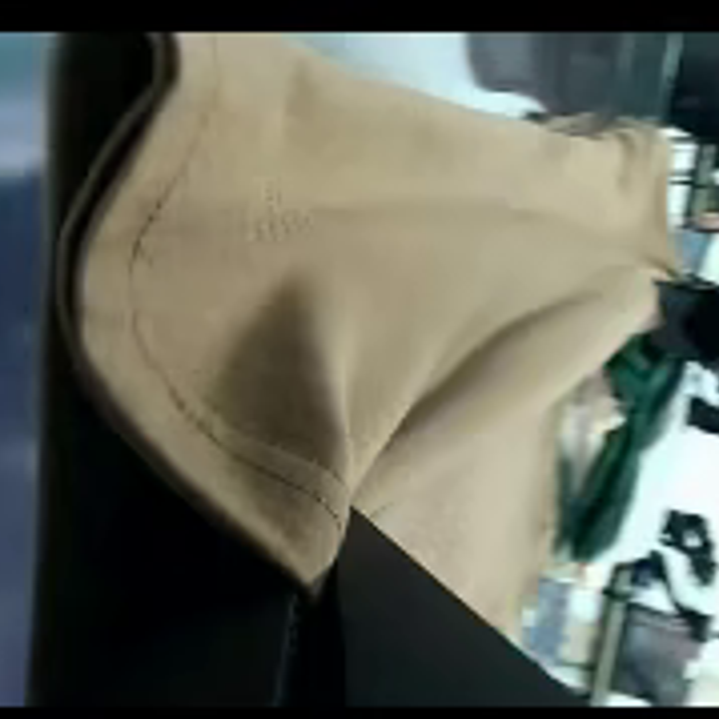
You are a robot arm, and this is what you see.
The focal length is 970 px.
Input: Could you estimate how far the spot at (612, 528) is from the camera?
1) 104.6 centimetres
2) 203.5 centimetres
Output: 1
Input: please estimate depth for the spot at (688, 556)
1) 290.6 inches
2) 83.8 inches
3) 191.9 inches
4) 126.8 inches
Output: 4
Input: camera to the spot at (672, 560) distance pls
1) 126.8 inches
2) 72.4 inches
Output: 1
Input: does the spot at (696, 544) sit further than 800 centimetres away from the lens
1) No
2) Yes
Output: 1
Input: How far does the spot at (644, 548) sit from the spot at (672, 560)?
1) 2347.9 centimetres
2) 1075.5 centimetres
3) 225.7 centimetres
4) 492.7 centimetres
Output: 3
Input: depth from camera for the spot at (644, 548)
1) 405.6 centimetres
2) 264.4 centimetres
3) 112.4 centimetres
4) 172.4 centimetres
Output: 3
